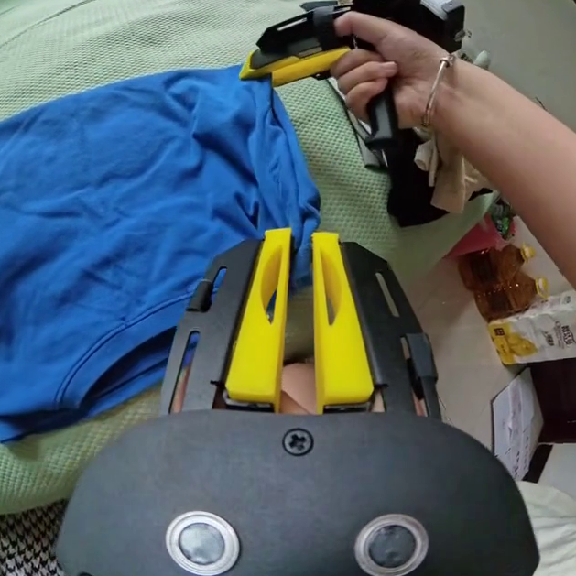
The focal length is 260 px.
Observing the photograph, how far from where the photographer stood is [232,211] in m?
0.272

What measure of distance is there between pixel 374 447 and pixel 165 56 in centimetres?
51.3

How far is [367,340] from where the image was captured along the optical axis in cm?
7.9

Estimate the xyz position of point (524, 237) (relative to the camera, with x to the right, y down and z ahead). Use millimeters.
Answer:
(1195, -205, 939)

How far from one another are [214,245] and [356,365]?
0.726 ft

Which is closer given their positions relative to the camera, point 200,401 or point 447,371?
point 200,401

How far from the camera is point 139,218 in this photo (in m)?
0.240

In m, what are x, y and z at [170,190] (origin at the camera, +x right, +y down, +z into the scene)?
(-0.133, -0.104, 0.257)

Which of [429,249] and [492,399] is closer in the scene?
[429,249]

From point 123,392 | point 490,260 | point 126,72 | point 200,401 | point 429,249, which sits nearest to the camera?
point 200,401

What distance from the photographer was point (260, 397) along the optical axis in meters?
0.069

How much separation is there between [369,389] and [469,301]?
1554 millimetres

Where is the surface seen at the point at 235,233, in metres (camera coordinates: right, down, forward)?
(-0.057, -0.058, 0.269)

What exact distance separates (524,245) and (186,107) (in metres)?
1.491

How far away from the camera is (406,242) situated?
36.6 centimetres

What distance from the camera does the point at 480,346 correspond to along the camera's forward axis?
1.237 m

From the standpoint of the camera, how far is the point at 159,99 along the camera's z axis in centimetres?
26.1

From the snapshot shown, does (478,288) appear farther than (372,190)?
Yes

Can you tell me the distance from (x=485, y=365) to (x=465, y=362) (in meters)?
0.224

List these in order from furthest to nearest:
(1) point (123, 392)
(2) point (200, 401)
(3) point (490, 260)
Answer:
(3) point (490, 260), (1) point (123, 392), (2) point (200, 401)

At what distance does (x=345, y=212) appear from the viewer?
0.324m

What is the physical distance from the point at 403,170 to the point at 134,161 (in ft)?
1.141

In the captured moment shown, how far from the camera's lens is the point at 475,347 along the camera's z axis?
1.225 meters
